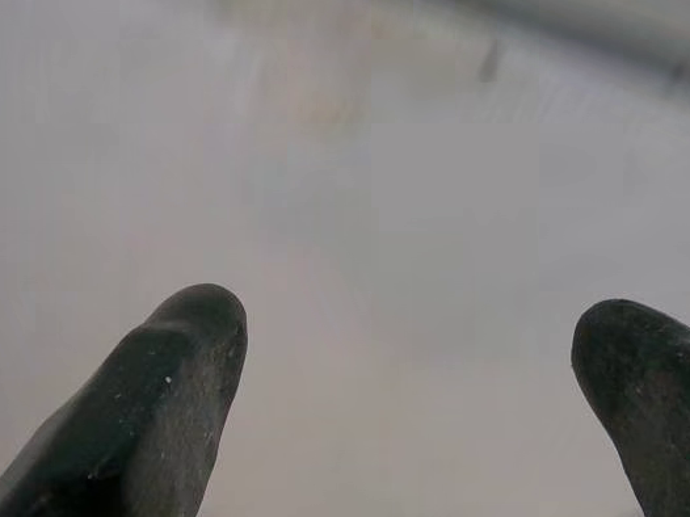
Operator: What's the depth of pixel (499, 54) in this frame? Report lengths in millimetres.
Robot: 156mm.
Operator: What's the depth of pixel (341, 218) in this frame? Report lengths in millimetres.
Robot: 194mm.
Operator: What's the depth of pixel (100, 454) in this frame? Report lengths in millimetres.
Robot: 58mm.
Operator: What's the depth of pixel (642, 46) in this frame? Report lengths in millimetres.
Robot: 147mm.
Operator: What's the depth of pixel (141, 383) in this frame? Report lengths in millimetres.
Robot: 66mm.
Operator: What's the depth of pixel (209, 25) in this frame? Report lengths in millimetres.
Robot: 163mm.
